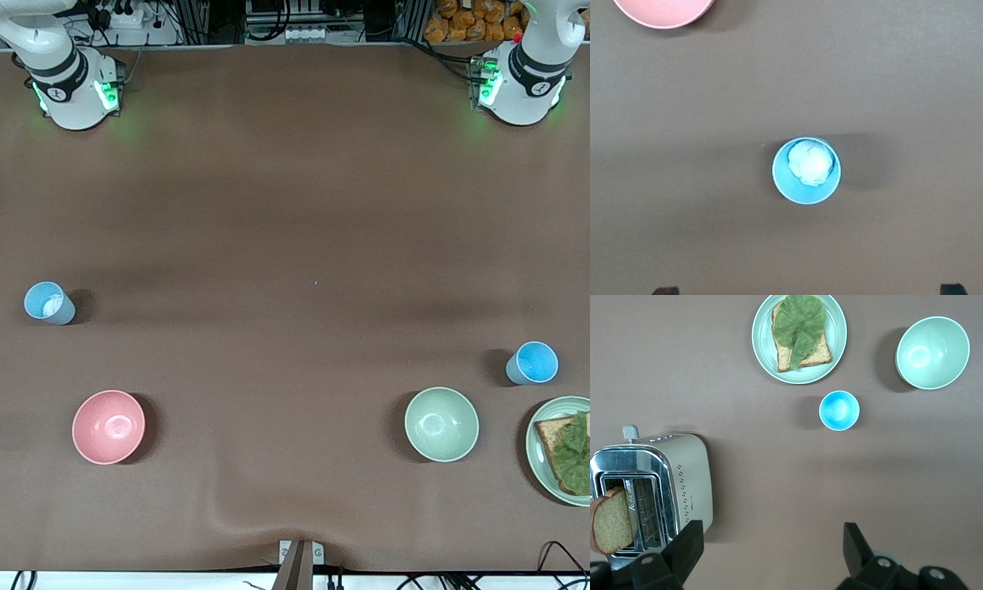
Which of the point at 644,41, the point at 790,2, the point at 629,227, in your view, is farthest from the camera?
the point at 629,227

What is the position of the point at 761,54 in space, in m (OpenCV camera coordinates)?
(-0.031, -0.119, 0.562)

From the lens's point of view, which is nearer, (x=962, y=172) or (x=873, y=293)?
(x=962, y=172)

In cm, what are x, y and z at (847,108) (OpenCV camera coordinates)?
(7.8, -5.0, 55.7)

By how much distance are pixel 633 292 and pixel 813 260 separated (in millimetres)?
255

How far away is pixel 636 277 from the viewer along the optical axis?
640 millimetres

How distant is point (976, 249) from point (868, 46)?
303mm

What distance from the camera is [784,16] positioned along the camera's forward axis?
1.802ft

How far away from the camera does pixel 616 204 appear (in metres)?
0.626

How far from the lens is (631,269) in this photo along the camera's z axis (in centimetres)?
63.9

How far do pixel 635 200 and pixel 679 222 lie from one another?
0.066m

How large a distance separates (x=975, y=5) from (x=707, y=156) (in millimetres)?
391

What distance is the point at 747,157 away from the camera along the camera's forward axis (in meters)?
0.588

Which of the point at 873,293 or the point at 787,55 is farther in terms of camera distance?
the point at 873,293

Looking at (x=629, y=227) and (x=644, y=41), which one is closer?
(x=644, y=41)

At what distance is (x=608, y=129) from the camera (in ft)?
1.998

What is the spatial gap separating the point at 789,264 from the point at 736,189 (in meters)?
0.125

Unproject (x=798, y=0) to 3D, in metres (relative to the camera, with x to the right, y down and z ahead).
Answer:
(0.015, -0.183, 0.543)

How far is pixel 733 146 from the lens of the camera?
1.928ft

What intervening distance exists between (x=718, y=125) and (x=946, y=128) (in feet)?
0.962

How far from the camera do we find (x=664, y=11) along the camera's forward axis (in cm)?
55.6

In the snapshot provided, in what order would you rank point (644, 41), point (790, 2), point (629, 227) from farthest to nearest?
point (629, 227) → point (644, 41) → point (790, 2)

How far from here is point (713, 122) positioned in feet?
1.923
